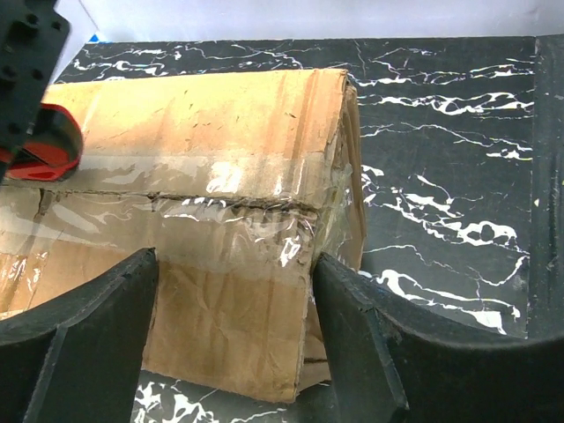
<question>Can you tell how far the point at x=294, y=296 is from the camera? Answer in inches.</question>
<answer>The point at x=294, y=296 is at a depth of 5.0 in.</answer>
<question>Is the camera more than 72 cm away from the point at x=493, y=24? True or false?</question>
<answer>false</answer>
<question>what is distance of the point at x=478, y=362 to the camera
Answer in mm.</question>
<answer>The point at x=478, y=362 has a depth from the camera of 49 mm.</answer>
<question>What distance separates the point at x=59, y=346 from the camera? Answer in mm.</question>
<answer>Looking through the camera, the point at x=59, y=346 is about 66 mm away.</answer>
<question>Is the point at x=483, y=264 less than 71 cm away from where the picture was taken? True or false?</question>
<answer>true</answer>
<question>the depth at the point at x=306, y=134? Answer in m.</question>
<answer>The distance between the lens and the point at x=306, y=134 is 0.147 m.</answer>
